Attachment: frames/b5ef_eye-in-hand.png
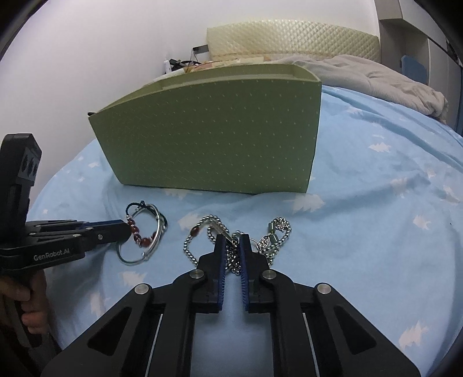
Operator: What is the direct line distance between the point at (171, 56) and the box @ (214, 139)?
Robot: 204.0 centimeters
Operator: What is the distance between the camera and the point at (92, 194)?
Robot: 22.3 centimeters
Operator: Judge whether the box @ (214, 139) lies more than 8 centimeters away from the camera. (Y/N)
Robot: Y
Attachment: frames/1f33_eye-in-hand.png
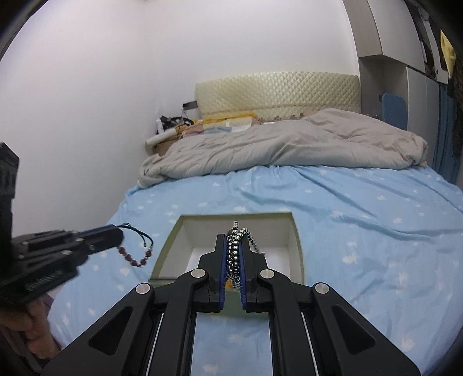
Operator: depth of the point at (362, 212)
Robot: 41.4 centimeters
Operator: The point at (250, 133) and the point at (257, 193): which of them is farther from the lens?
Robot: the point at (250, 133)
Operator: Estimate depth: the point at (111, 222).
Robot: 59.7 centimeters
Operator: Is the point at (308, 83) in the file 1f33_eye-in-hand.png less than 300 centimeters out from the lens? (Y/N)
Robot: Y
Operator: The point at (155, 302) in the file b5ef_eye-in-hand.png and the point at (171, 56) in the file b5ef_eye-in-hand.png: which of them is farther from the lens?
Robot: the point at (171, 56) in the file b5ef_eye-in-hand.png
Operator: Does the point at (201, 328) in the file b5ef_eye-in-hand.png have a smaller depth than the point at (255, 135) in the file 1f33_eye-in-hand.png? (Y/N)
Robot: Y
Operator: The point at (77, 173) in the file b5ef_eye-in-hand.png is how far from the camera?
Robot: 30.3 centimeters
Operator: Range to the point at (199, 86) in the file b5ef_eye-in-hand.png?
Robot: 11.4 centimeters
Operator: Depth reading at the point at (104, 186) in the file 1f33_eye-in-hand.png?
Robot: 104.6 centimeters
